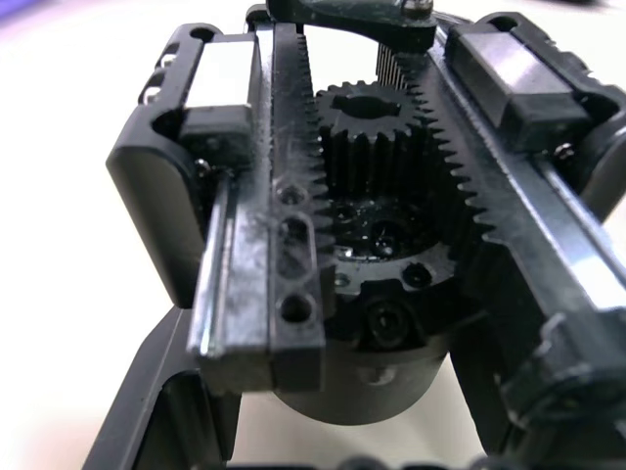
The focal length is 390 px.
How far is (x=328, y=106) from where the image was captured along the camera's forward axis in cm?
7.0

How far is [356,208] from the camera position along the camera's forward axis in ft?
0.228

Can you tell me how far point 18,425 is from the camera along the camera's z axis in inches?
3.76

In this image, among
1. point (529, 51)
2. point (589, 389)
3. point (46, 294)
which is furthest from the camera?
point (46, 294)

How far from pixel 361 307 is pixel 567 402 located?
0.092 feet

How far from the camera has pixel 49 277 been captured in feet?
0.430

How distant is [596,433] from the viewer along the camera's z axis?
5.1 centimetres

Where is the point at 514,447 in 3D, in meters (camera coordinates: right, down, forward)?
(0.035, 0.037, 0.065)

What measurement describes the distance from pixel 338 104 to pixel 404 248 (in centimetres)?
2.9

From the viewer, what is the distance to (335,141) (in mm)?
65

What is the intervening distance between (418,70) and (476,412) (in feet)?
0.205

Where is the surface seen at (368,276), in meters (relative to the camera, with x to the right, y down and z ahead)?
(0.009, 0.007, 0.060)

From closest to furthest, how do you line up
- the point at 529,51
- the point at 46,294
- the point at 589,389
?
the point at 589,389, the point at 529,51, the point at 46,294

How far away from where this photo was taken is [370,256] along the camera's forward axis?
6.4 cm

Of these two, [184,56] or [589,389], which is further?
[184,56]

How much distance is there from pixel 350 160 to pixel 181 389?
0.152ft

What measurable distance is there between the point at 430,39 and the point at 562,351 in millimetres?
55

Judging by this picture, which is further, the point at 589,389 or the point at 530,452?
the point at 530,452

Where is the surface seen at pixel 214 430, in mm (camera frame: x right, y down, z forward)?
(-17, 34, 67)

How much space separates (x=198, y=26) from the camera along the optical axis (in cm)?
6.7

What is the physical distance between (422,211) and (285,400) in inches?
2.02

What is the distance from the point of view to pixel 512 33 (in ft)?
0.213

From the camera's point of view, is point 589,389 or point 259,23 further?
point 259,23
